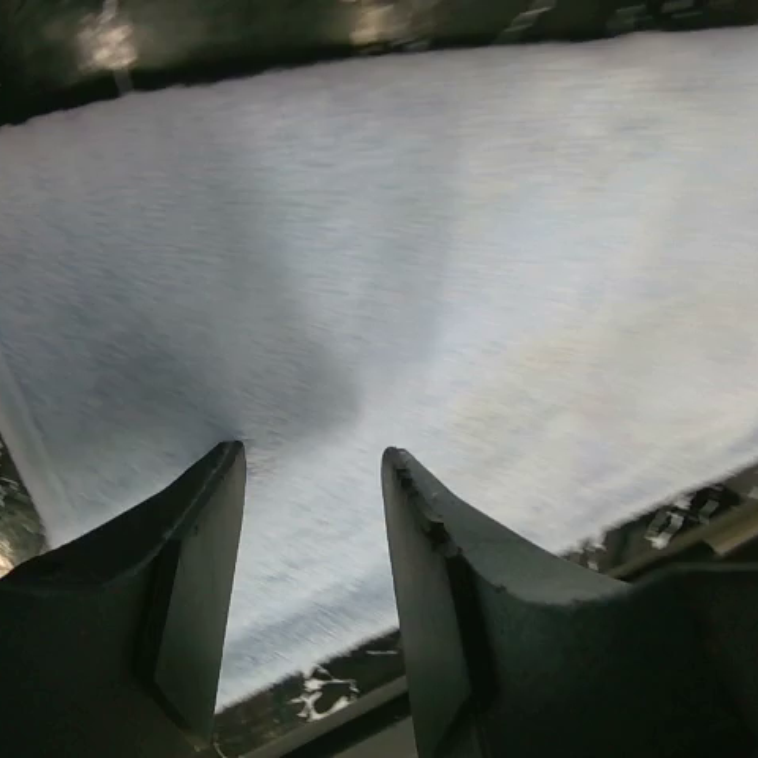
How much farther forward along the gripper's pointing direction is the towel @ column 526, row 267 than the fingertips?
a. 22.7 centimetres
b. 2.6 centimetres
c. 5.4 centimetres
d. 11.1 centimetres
c
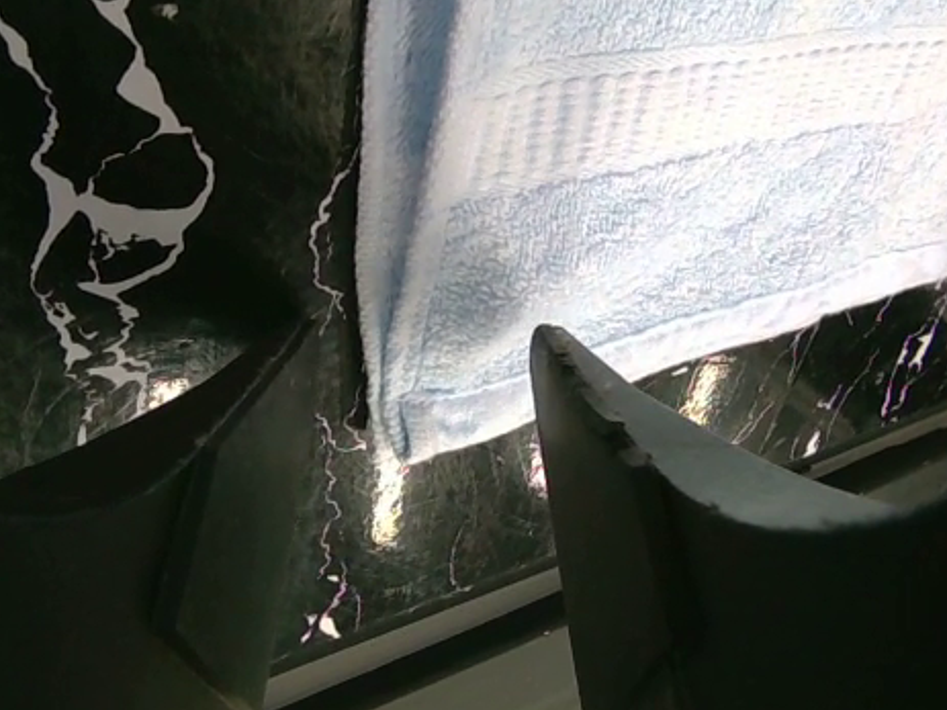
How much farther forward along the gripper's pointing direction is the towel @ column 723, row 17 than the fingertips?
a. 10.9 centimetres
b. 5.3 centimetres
b
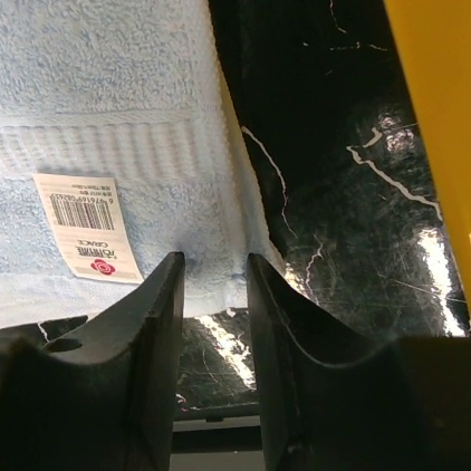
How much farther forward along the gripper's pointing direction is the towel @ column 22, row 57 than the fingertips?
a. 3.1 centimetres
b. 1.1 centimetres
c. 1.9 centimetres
a
